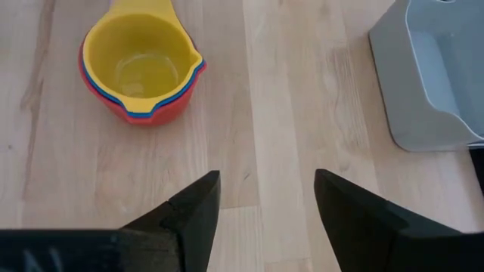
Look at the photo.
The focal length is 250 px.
If the camera wanted to lean toward the red cup @ (x=160, y=115), which way would it lean, left or right?
(a) right
(b) left
Answer: b
If the wrist turned the camera toward the red cup @ (x=160, y=115), would it be turning right or left?
(a) right
(b) left
Answer: b
